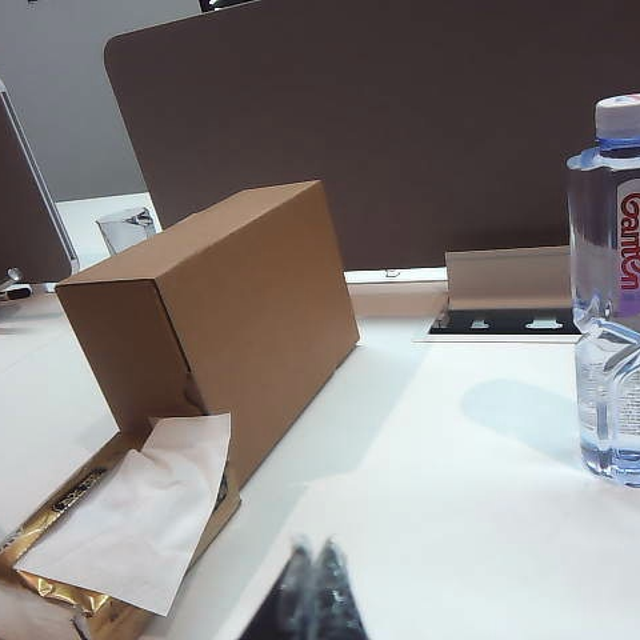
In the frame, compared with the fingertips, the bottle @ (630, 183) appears higher.
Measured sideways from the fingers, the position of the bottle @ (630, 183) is 5.1 in right.
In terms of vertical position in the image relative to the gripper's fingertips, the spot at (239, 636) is further down.
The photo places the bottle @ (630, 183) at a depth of 11.9 in.
